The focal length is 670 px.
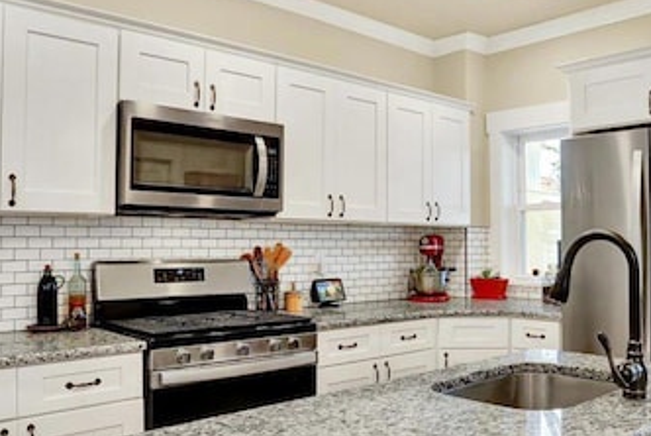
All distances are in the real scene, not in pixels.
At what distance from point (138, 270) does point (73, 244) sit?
0.30 metres

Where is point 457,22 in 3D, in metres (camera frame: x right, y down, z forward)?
(0.86, -1.25, 4.30)

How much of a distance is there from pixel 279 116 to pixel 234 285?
90 cm

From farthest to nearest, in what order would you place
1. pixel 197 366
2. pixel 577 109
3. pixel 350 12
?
1. pixel 350 12
2. pixel 577 109
3. pixel 197 366

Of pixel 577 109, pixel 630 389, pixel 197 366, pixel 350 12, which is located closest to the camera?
pixel 630 389

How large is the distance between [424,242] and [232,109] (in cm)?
168

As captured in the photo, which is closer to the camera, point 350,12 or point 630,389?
point 630,389

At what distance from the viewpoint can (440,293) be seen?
4.21m

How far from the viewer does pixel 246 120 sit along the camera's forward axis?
3.21m

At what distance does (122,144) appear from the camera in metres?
2.90

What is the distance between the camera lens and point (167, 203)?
2.97m

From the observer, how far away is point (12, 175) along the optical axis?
8.76 feet

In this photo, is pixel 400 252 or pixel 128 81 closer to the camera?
pixel 128 81

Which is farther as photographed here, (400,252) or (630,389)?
(400,252)

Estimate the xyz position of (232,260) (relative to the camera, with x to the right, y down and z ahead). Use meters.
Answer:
(-0.48, 0.23, 3.58)

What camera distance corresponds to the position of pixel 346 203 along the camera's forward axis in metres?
3.71

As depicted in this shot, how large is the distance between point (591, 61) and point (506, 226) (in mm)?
1458

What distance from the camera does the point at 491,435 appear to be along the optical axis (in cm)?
114

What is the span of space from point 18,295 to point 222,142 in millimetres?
1076

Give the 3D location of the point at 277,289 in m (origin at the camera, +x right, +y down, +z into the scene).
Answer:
(-0.25, 0.40, 3.67)

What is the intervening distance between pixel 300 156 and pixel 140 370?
4.72 feet

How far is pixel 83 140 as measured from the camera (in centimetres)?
284

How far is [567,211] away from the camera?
3.13 m
